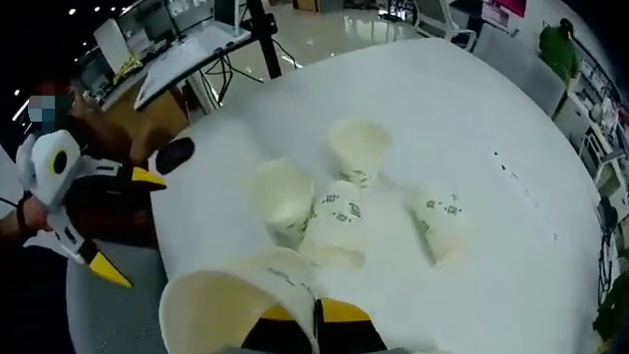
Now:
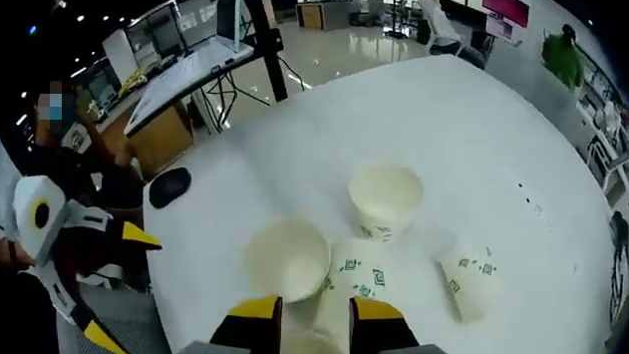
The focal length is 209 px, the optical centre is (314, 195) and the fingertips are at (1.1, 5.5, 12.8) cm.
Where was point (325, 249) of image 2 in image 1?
[309, 185]
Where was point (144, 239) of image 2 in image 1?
[151, 180]
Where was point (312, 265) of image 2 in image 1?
[299, 197]
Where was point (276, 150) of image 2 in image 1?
[272, 118]
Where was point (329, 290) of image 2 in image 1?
[313, 218]
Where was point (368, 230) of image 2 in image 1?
[346, 175]
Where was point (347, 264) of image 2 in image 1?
[328, 198]
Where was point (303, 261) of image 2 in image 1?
[291, 195]
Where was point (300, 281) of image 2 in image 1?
[289, 209]
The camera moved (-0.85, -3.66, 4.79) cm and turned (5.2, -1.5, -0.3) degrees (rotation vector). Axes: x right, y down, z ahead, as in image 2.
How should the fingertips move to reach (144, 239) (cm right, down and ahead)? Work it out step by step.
Same point in image 1: (151, 180)
Lens distortion: too large to triangulate
Estimated depth ~ 15.1 cm
Right of the camera ~ -16.7 cm
Down from the camera ~ 4.4 cm
From the fingertips = (right, down, depth) - fingertips = (-16.7, 4.4, 15.1) - (1.1, 5.5, 12.8) = (-17.8, -1.1, 2.3) cm
Between the fingers? no
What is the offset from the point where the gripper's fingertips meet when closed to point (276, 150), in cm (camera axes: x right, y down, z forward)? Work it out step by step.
Same point in image 1: (272, 118)
Lens distortion: too large to triangulate
Estimated depth ~ 34.9 cm
Right of the camera ~ -6.5 cm
Down from the camera ~ -7.7 cm
From the fingertips = (right, down, depth) - fingertips = (-6.5, -7.7, 34.9) - (1.1, 5.5, 12.8) = (-7.6, -13.2, 22.1) cm
Between the fingers? no
